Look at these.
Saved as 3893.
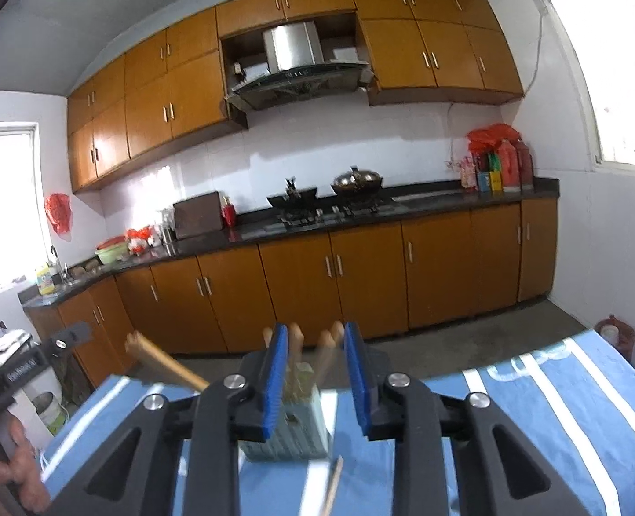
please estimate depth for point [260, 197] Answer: about 1.91 m
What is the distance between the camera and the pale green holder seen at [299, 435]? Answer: about 0.29 m
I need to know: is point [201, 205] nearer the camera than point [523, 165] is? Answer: no
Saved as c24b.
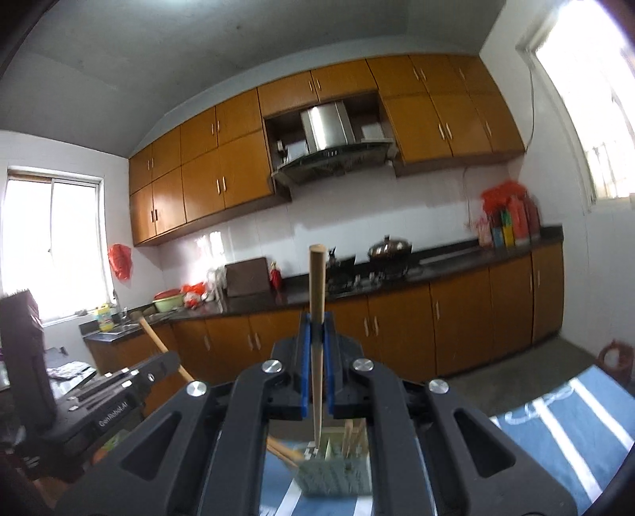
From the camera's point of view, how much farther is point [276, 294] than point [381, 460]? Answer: about 1.74 m
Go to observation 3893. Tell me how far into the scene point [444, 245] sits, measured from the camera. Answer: about 1.37 m
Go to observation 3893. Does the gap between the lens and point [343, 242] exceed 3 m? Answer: no
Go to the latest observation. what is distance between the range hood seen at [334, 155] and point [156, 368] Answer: about 1.56 m
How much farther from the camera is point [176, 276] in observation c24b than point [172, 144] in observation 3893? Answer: 0.74 m
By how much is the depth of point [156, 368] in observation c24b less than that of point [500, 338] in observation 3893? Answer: 1.12 m
